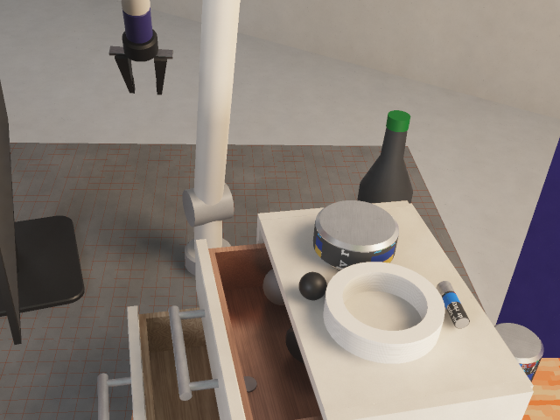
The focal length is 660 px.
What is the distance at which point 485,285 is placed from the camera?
2.00 metres

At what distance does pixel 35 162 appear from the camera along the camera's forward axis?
129.4 centimetres

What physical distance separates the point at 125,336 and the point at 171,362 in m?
0.19

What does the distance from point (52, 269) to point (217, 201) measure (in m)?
0.28

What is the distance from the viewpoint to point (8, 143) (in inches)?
42.69

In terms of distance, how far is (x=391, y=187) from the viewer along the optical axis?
0.91 m

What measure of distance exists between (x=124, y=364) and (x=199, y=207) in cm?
24.2

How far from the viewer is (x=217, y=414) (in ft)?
2.35

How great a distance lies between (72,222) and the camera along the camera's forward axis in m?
1.13

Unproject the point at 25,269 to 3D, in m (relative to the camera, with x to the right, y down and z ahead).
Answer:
(-0.392, 0.092, 1.023)

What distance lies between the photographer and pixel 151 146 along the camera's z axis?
1368 millimetres

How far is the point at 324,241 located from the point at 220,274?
0.464 feet

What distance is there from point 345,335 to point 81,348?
1.587 feet

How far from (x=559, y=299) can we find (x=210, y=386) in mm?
1100

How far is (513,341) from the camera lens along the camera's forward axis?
80.0 cm

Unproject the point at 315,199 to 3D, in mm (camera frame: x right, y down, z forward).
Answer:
(66, -19, 1242)

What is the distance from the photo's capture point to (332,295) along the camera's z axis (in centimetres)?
59.6

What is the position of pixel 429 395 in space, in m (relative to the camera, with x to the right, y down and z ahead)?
(0.121, 0.150, 0.541)
